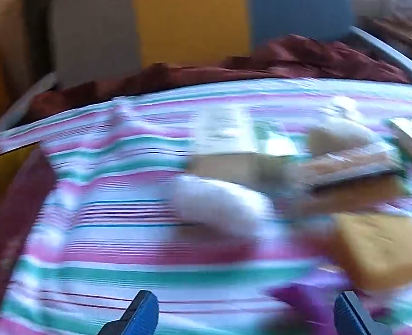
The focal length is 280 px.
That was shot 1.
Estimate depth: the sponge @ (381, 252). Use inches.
5.1 inches.

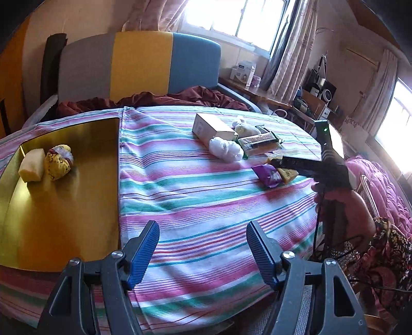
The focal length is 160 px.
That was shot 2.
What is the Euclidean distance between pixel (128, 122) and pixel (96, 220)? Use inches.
11.1 inches.

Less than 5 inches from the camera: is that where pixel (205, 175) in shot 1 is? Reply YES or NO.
NO.

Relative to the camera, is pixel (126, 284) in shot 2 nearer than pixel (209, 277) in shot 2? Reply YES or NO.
YES.

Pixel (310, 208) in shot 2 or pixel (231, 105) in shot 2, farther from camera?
Pixel (231, 105) in shot 2.

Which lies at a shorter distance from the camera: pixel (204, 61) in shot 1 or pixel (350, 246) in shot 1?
Pixel (350, 246) in shot 1.

